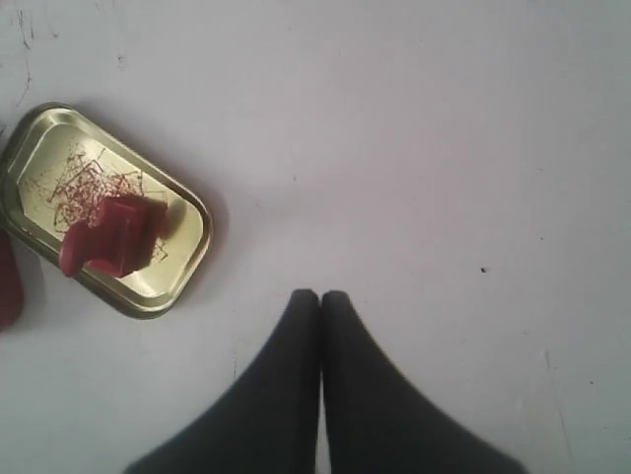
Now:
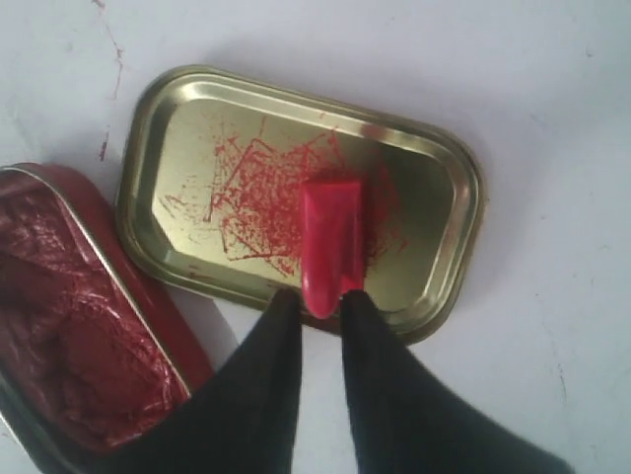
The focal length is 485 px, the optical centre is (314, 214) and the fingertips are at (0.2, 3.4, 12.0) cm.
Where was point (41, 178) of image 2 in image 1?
out of view
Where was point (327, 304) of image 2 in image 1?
[71, 268]
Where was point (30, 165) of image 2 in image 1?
out of view
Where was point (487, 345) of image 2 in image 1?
[195, 335]
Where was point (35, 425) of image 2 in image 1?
out of view
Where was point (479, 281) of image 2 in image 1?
[202, 293]
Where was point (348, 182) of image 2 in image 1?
[132, 206]
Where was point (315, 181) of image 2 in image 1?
[116, 199]
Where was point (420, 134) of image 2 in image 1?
[189, 192]
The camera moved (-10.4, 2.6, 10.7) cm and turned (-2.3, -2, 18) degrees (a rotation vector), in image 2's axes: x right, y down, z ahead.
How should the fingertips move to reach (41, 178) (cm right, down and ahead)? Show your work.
In image 1: out of view, so can't triangulate
Depth ≈ 19.0 cm
Right of the camera ≈ -10.5 cm
Down from the camera ≈ -1.4 cm
Offset = (right, down, depth) − fingertips = (-10.5, -1.4, 19.0) − (0.2, 3.4, 12.0) = (-10.7, -4.8, 7.0) cm
Would closing now pinch that exact spot? no
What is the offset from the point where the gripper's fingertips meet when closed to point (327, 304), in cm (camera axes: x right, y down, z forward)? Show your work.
In image 1: (71, 268)
Lens distortion: small
With the camera's turn undone = (71, 268) rotated by (2.3, 2, -18) degrees = (118, 316)
Shift in x = 118 − 327 = -209 px
Pixels from centre = 118 − 314 = -196 px
Depth = (focal length × move right − pixels from centre × move ahead) / shift = (485 × (-10.4) − (-196) × 10.7) / (-209) = (-5044 − (-2097.2)) / (-209) = -2946.8 / (-209) = 14.1 cm
Right of the camera = (x − centre x) × depth / focal length = (327 − 314) × 14.1 / 485 = 0.4 cm
Down from the camera = (y − centre y) × depth / focal length = (304 − 214) × 14.1 / 485 = 2.6 cm
Offset = (right, down, depth) − fingertips = (0.4, 2.6, 14.1) − (0.2, 3.4, 12.0) = (0.2, -0.8, 2.1) cm
Would closing now pinch that exact spot? no
